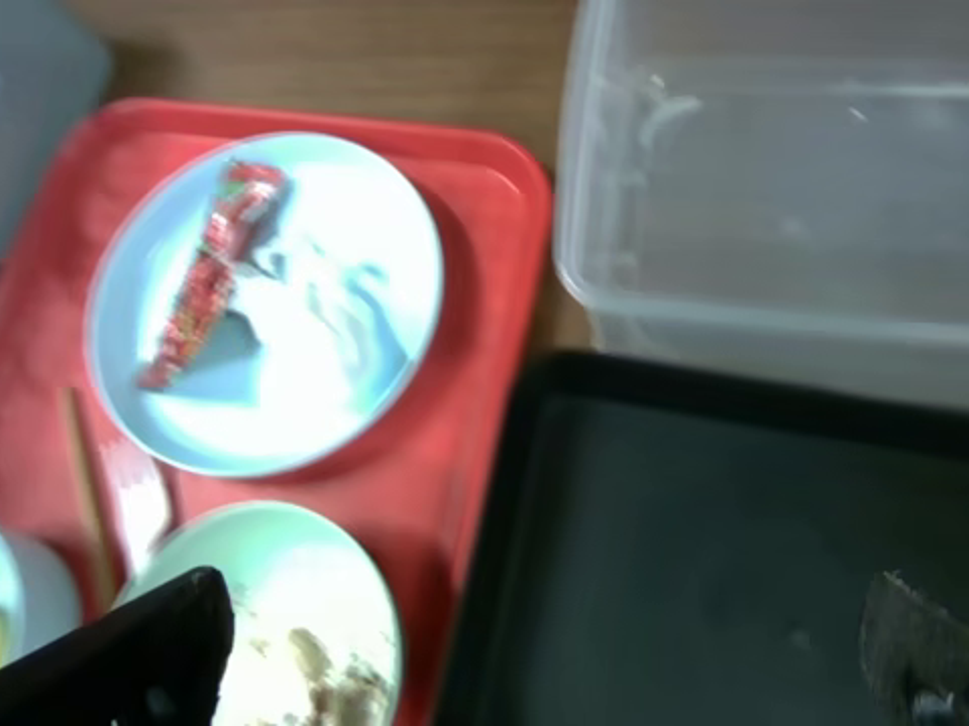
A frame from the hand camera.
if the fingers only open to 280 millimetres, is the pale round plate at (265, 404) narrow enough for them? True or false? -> True
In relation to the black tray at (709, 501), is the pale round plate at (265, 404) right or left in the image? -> Left
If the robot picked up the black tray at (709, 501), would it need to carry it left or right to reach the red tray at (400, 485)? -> Left
